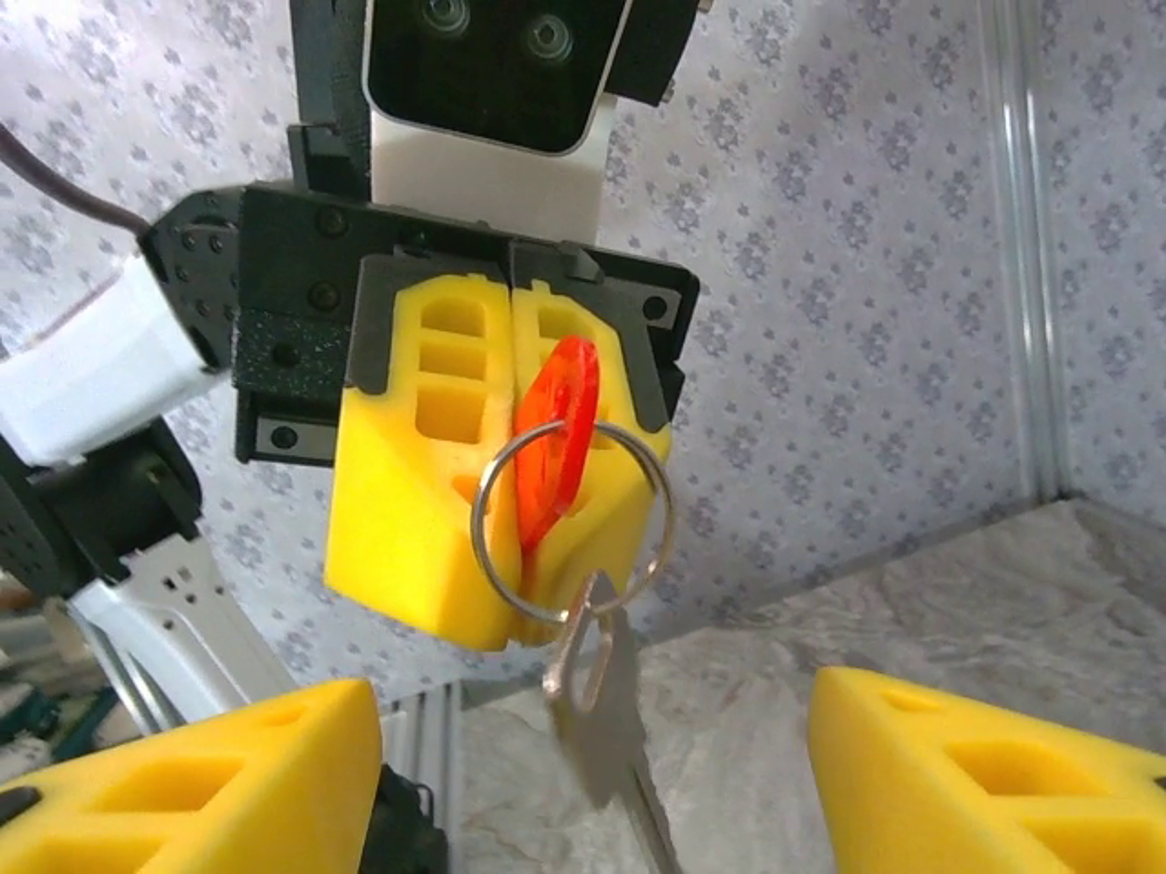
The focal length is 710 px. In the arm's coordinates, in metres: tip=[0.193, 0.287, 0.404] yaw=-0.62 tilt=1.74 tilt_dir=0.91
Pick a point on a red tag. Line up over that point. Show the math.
Red tag: pixel (565, 390)
Where the gripper would land: (593, 707)
Gap right in the image ≈ 0.007 m, after correcting for the viewing angle (in raw pixels, the point is left of the landing spot)
Gap up in the image ≈ 0.000 m
Image right, in the arm's axes = (cos(yaw), sin(yaw)) = (cos(-0.62), sin(-0.62)) = (0.814, -0.581)
Image up, in the arm's axes = (-sin(yaw), cos(yaw)) = (0.581, 0.814)
Move = gap right · image right + gap up · image up = 0.007 · (0.814, -0.581) + 0.000 · (0.581, 0.814) = (0.006, -0.004) m
Target = tip + move = (0.193, 0.287) + (0.006, -0.004) = (0.199, 0.283) m
Length of the move = √(0.006² + (-0.004)²) = 0.007 m
Lined up already (within 0.02 m)? 0.007 < 0.02, so yes
